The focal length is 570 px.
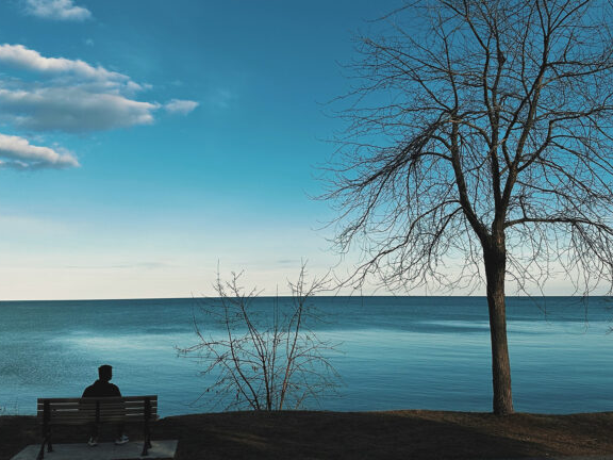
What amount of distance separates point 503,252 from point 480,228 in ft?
1.73

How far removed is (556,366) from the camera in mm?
29389

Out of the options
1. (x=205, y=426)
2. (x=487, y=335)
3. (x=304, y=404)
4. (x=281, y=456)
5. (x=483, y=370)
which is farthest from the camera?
(x=487, y=335)

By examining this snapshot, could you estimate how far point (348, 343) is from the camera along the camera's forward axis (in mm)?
42293

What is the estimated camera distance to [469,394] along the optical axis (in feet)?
71.0

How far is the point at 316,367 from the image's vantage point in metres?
27.3

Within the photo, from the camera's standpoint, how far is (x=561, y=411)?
749 inches

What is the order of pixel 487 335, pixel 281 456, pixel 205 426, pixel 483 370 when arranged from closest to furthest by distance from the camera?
pixel 281 456
pixel 205 426
pixel 483 370
pixel 487 335

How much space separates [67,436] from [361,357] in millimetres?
27143

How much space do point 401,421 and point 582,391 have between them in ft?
57.4

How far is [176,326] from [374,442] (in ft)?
225

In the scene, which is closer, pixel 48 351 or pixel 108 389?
pixel 108 389

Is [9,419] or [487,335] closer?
[9,419]

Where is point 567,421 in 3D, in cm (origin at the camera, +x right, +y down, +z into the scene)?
(389, 285, 852)

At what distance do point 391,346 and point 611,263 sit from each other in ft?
104

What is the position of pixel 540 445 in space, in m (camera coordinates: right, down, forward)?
(2.92, 2.69, 7.14)

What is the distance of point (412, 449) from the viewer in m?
6.90

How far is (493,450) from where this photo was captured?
269 inches

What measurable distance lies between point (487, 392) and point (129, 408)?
18.4 metres

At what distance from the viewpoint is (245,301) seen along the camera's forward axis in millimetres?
12553

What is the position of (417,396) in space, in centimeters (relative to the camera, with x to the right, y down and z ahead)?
(419, 628, 2146)

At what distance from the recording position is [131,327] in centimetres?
7258

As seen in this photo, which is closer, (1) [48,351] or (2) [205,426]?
(2) [205,426]
